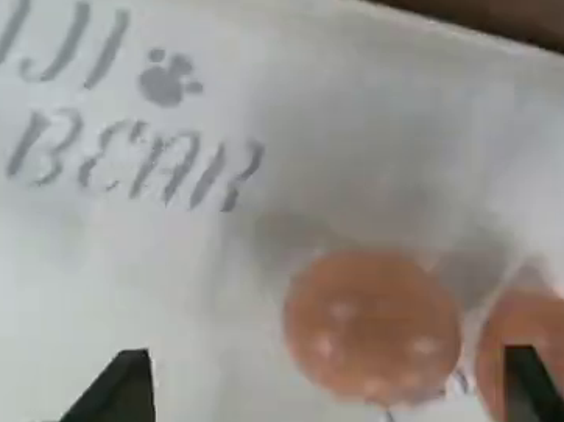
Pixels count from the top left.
Prompt: How far back from the lens is the light-brown oval egg near 373,330?
Response: 162 mm from the camera.

Prompt: Estimate the sideways and vertical offset of the tray near 44,47 from the gripper's line of sight.
Response: Just 74 mm to the left and 78 mm up.

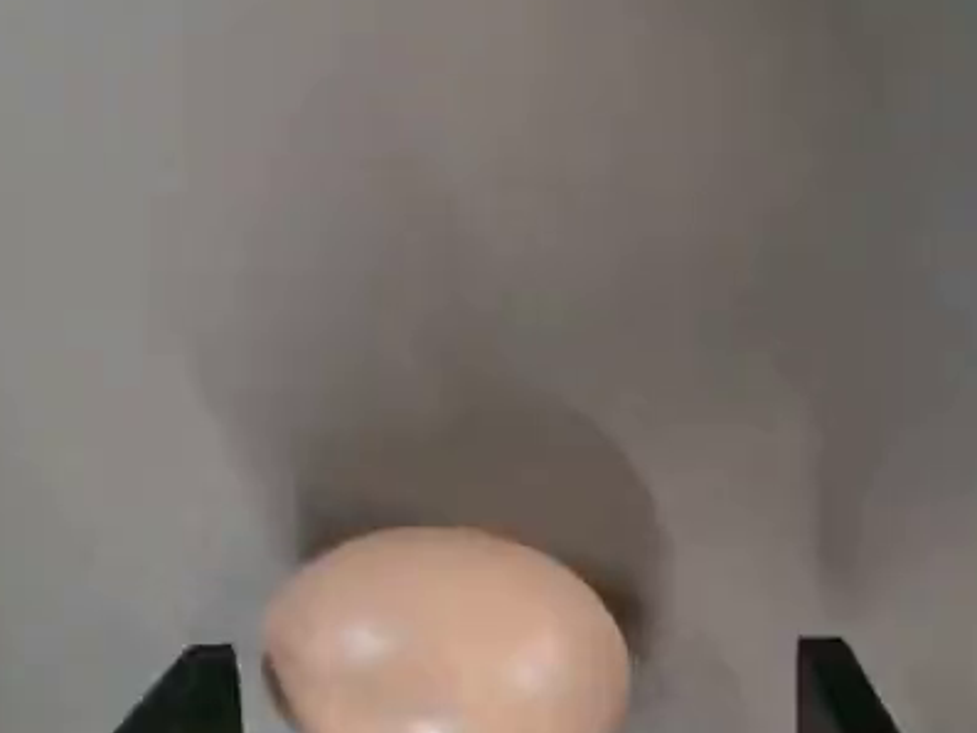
Prompt: How far back from the lens is the egg near 446,660?
Response: 141 mm from the camera.

